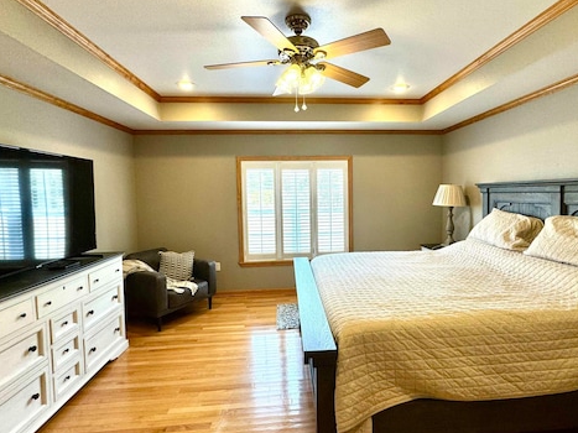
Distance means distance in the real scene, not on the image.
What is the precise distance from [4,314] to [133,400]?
105cm

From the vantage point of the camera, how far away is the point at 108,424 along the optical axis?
7.30ft

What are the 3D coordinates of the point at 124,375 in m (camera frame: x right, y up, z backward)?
(-1.33, -1.30, -2.83)

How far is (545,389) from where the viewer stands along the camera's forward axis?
1584 mm

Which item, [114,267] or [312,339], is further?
[114,267]

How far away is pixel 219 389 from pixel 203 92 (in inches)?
119

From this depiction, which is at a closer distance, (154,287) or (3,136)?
(3,136)

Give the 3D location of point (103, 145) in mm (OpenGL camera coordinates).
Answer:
(-2086, 815, -3898)

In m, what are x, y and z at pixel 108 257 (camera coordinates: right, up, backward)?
(-1.59, -0.37, -3.06)

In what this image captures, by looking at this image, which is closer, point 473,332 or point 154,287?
point 473,332

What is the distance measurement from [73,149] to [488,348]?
3.81m

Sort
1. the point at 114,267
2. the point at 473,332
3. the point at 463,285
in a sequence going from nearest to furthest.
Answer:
the point at 473,332 < the point at 463,285 < the point at 114,267

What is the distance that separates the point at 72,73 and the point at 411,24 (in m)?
2.41

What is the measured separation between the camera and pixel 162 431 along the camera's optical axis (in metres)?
2.12

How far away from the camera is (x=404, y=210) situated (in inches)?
188

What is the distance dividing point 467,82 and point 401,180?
6.22 ft

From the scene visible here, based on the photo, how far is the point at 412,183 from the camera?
475cm

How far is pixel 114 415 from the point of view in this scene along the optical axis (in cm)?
232

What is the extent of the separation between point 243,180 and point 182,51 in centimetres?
221

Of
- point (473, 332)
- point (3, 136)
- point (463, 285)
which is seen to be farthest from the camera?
point (3, 136)

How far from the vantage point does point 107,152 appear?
3.97m

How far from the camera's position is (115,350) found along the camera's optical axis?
3.09 metres

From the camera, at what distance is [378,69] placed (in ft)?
9.88
